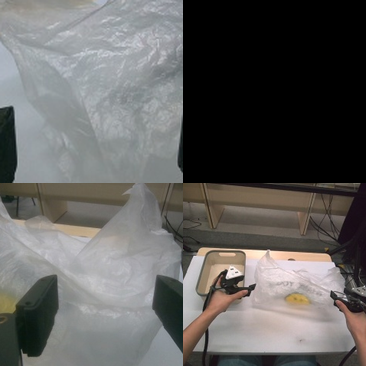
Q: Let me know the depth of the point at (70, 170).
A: 24.7 centimeters
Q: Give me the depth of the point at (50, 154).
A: 26.1 centimeters
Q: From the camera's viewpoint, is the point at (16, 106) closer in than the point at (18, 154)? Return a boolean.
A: False
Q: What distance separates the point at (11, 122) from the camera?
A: 9.5 centimeters
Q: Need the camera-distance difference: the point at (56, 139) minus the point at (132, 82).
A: 4.4 centimeters
